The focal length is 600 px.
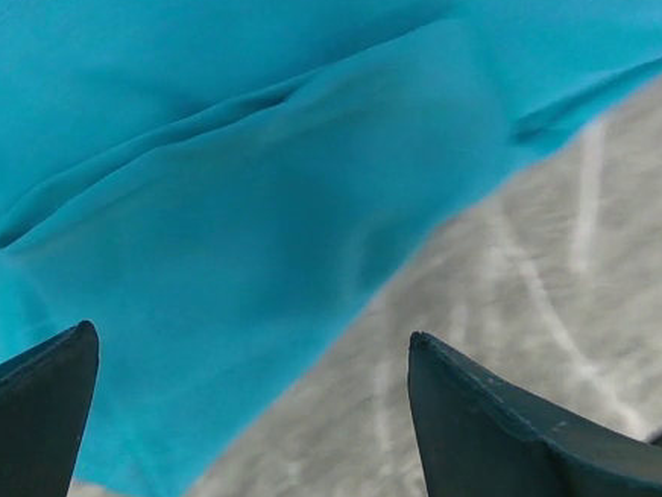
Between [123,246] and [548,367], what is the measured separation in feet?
0.556

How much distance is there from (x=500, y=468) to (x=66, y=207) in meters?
0.125

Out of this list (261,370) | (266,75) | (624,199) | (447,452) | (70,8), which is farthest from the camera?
(624,199)

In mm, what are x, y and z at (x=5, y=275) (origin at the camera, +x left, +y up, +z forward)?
(90, -7, 156)

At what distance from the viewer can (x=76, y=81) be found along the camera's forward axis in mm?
147

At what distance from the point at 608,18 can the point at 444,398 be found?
14.0 cm

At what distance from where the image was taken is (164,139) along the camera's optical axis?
15.8 centimetres

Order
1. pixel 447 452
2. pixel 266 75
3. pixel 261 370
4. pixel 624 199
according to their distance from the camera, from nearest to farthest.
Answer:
pixel 447 452 < pixel 266 75 < pixel 261 370 < pixel 624 199

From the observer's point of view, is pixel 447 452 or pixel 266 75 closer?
pixel 447 452

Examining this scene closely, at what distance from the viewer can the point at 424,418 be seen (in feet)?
0.441

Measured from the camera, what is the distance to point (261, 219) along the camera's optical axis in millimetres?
174

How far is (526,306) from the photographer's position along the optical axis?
22.6cm

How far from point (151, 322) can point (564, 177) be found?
0.480 feet

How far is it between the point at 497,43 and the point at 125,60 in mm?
106

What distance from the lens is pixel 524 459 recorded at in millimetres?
81

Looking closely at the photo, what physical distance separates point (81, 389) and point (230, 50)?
0.094 metres

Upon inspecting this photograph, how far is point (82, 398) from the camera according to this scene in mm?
134

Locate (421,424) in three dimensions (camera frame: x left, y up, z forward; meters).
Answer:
(-0.021, -0.041, 0.138)

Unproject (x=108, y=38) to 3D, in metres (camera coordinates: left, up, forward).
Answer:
(0.056, 0.053, 0.147)

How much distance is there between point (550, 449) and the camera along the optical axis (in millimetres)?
80

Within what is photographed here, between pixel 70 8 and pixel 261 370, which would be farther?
pixel 261 370

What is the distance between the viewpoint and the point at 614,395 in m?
0.258

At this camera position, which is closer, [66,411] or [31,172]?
[66,411]
